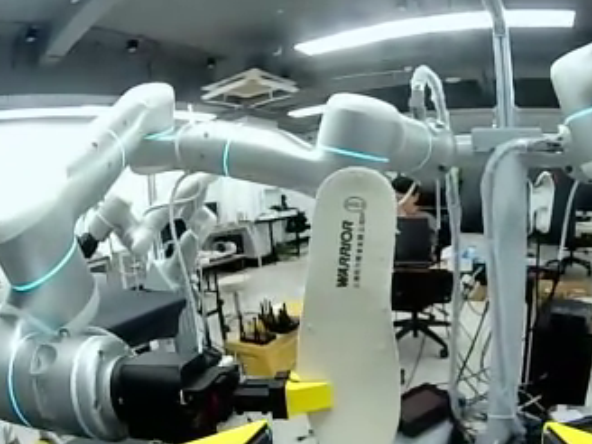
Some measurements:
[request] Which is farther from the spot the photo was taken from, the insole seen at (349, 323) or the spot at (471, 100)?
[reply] That would be the spot at (471, 100).
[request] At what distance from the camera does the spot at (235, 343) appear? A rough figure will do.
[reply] Maybe 8 feet.
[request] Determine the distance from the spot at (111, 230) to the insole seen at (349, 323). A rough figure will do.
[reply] I get 4 feet.
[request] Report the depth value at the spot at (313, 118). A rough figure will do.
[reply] I'd estimate 22 feet.
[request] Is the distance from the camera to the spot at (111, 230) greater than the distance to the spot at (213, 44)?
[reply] No
